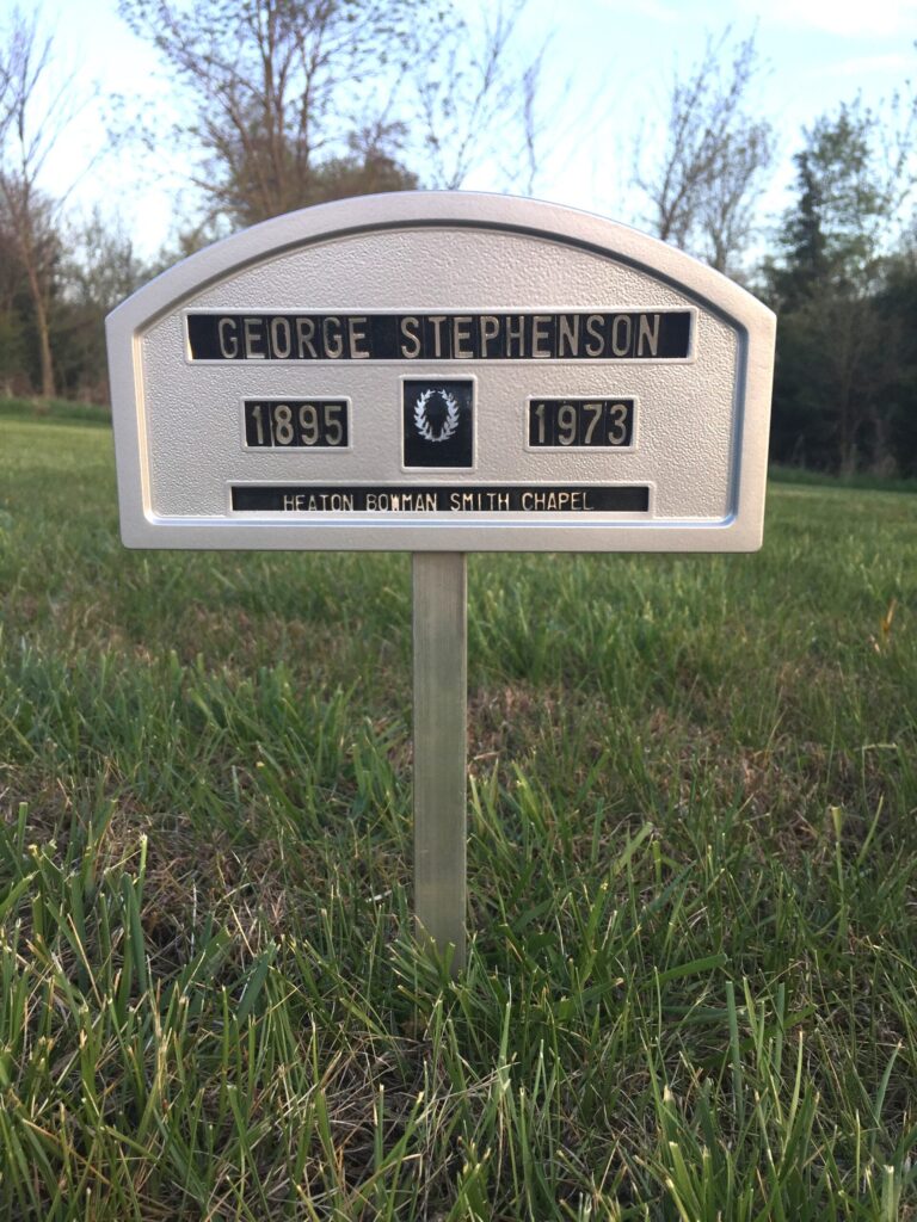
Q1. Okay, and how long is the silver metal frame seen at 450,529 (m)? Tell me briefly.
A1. Best guess, 0.209 m.

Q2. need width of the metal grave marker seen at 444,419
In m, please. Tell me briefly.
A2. Maybe 0.208 m.

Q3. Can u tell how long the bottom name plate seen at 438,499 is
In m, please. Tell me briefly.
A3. 0.133 m.

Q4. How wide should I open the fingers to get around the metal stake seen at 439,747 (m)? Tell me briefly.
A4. Maybe 0.017 m.

